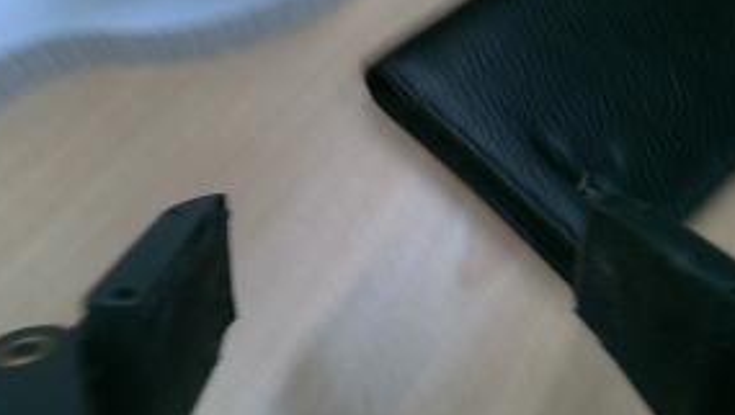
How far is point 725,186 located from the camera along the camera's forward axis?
151 mm

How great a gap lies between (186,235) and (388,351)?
2.94 inches

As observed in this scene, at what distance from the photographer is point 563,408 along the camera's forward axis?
5.31 inches

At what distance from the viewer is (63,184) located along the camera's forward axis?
16.8cm

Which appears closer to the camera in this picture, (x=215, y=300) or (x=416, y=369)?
(x=215, y=300)

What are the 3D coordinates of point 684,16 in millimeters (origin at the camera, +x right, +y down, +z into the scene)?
(94, -57, 168)

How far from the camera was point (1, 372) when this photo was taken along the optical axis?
0.205 feet

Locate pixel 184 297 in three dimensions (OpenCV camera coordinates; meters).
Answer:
(-0.027, 0.013, 0.081)

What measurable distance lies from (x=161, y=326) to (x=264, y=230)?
0.280 ft

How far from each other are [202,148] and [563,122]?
106 millimetres

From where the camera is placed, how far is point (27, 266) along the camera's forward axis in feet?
0.512

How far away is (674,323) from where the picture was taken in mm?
79

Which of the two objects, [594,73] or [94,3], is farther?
[94,3]

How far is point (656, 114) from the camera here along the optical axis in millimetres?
153

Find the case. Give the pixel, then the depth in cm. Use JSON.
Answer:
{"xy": [679, 32], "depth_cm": 16.5}

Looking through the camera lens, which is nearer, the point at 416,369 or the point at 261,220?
the point at 416,369

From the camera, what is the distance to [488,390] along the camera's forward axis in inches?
5.41

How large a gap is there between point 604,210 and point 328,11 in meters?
0.135
